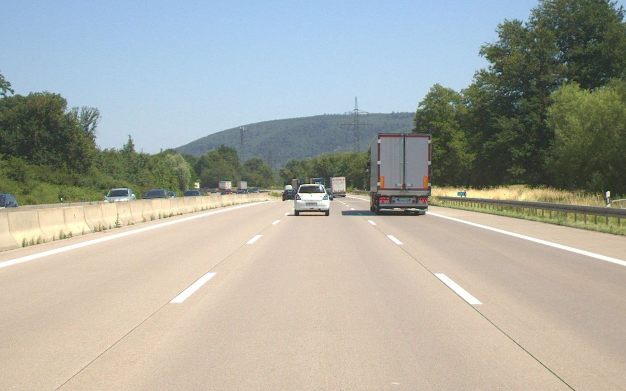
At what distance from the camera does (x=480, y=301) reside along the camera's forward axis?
18095mm

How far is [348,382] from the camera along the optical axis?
10.9 metres

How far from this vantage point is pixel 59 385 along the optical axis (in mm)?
10765

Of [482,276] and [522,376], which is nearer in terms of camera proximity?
[522,376]

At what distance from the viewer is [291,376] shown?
36.9 ft

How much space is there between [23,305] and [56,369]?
19.6 feet

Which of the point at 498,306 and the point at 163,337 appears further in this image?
the point at 498,306

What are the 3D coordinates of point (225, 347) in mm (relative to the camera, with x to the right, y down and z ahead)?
(-795, 1374, 13149)

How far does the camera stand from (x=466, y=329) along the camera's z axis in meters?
14.9

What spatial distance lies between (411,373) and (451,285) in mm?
9707

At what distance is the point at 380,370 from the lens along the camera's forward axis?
38.3 ft

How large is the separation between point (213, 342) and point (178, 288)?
7.12m

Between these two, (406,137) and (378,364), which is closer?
(378,364)

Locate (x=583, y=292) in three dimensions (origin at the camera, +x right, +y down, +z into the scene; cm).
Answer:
(372, 132, 1984)

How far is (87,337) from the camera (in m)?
14.1

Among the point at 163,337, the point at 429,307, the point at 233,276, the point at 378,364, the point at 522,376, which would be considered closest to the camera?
the point at 522,376

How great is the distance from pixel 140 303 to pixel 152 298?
83 centimetres

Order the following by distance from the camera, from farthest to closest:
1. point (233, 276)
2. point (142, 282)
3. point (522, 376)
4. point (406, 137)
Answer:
point (406, 137) > point (233, 276) > point (142, 282) > point (522, 376)

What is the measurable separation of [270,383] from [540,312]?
6.50 metres

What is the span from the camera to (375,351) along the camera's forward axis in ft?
42.3

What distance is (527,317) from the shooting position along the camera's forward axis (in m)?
16.1

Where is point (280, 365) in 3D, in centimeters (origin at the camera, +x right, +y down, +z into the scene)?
(-27, 139, 1194)

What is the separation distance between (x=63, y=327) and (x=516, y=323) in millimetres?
4785
